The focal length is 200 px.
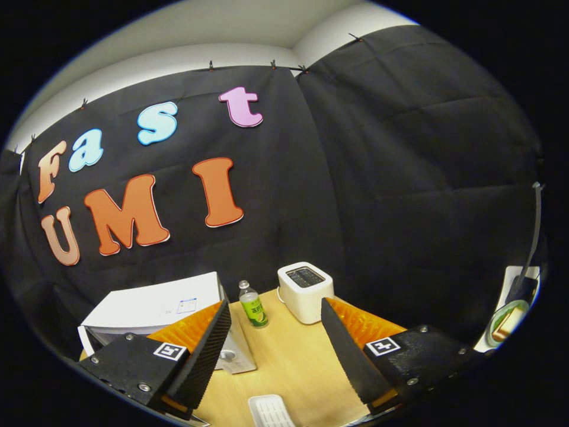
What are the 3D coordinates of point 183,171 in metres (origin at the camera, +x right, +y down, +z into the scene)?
(-0.401, -0.196, 0.654)

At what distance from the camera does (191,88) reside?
2.054ft

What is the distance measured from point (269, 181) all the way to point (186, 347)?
0.801m

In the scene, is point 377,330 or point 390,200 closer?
point 377,330

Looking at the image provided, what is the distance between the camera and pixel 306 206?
89.5cm

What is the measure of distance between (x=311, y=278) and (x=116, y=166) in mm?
880

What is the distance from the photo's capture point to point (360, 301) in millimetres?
910

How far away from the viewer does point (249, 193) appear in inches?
31.18

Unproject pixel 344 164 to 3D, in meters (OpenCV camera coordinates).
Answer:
(0.300, -0.277, 0.875)

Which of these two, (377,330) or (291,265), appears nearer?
(377,330)

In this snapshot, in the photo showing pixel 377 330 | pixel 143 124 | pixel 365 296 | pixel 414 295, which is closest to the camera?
pixel 377 330

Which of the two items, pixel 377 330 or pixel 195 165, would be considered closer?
pixel 377 330

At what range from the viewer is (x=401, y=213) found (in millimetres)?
673

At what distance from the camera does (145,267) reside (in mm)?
581

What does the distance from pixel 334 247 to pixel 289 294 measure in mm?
521

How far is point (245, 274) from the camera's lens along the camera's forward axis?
771 mm

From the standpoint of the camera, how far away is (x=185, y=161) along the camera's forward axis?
655 millimetres

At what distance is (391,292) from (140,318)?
99.7 cm

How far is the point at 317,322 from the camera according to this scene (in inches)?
19.05

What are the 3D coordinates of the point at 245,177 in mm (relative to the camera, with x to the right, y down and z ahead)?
(-169, -180, 783)

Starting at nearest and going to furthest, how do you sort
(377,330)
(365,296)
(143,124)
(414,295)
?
(377,330) → (143,124) → (414,295) → (365,296)

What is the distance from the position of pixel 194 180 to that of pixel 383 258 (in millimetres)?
925

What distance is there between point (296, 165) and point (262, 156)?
0.169 meters
